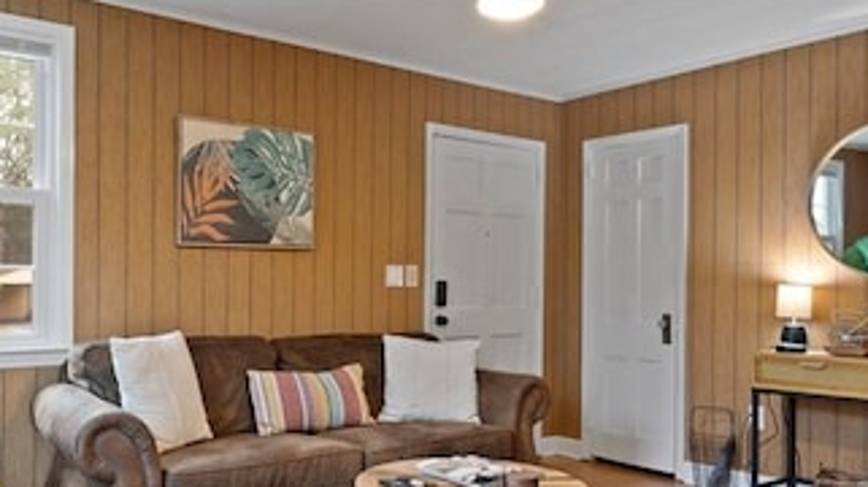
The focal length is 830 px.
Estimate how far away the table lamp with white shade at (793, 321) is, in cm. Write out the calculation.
Endpoints: (794, 282), (791, 351)
Physical span ≈ 36.4 cm
Span in pixels = √((794 - 791)² + (351 - 282)²) = 69 px
Depth = focal length · physical span / span in pixels = 830 · 36.4 / 69 = 437.9 cm
